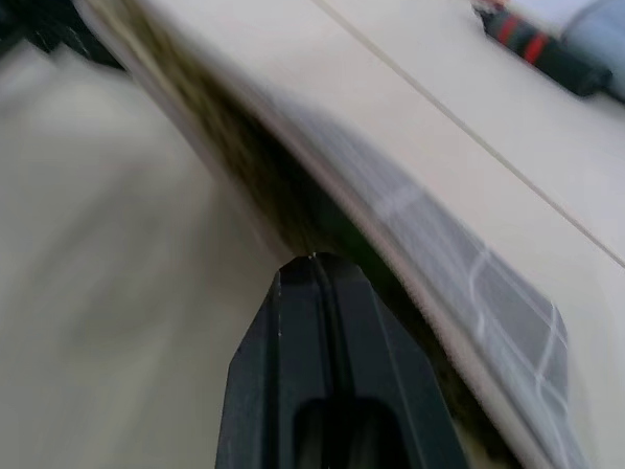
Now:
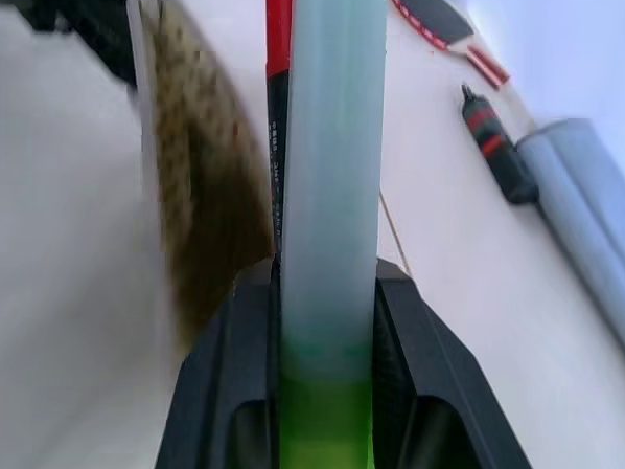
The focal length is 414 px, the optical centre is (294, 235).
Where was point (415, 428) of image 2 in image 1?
on the gripper
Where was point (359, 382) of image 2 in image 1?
moved
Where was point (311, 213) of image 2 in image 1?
moved
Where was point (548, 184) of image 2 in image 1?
[610, 66]
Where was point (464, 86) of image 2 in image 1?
[475, 7]
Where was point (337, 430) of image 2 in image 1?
out of view
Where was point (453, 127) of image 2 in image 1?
[483, 46]
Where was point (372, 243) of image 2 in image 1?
moved
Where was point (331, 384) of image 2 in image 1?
out of view
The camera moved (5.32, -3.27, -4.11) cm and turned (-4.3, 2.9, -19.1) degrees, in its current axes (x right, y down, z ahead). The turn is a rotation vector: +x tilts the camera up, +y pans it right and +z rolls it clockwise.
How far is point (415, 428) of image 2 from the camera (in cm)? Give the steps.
In image 1: it moves with the camera, so can't triangulate
Depth: about 6.0 cm
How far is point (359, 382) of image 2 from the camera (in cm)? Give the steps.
In image 1: it moved, so can't triangulate
Depth: about 7.3 cm
